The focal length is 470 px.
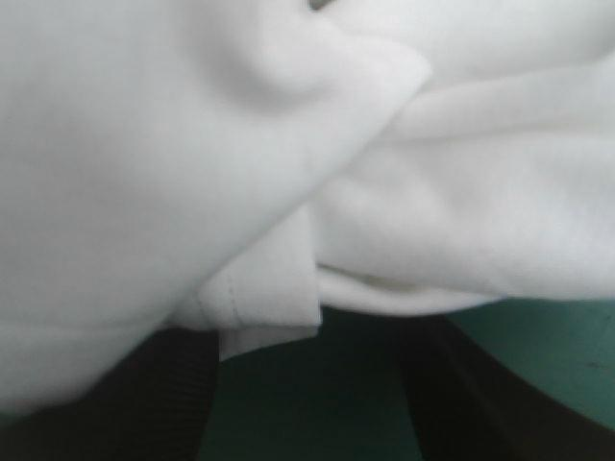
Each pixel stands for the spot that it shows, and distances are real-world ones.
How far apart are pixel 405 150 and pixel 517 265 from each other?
28 mm

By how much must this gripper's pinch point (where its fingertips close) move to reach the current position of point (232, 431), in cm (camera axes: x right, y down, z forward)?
(-2.1, 2.6, 0.2)

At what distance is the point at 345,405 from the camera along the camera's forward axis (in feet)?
0.391

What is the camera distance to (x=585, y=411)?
0.110 m

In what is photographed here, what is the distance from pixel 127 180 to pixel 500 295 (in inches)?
2.64

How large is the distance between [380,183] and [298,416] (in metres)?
0.069

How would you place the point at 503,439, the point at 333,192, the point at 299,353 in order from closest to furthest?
the point at 503,439 → the point at 333,192 → the point at 299,353

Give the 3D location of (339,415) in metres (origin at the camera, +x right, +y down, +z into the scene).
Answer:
(0.008, 0.052, 0.120)

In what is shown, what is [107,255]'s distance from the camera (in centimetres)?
8.1

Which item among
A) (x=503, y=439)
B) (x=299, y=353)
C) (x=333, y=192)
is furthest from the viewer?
(x=299, y=353)

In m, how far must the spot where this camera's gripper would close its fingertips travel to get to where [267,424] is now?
0.026

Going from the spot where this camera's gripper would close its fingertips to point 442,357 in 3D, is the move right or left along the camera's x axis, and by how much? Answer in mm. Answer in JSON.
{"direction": "right", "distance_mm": 25}

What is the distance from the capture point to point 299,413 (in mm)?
121

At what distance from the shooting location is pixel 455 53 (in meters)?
0.092

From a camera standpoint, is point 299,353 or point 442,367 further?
point 299,353

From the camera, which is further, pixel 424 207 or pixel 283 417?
pixel 283 417

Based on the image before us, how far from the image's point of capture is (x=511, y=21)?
91mm

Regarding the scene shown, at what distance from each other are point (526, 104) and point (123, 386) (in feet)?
0.283

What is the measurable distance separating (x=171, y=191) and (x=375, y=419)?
78 mm

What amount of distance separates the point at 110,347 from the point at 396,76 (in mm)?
72

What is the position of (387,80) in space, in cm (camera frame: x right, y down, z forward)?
(1.5, -2.4, 8.8)

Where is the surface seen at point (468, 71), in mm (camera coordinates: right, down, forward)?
(31, -26, 92)

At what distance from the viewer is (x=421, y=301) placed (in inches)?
3.45

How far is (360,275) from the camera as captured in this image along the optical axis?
0.089 meters

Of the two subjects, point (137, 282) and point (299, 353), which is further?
point (299, 353)

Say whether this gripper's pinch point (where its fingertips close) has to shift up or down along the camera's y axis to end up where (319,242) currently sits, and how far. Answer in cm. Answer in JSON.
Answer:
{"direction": "up", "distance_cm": 2.6}

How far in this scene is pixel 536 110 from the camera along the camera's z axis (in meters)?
0.089
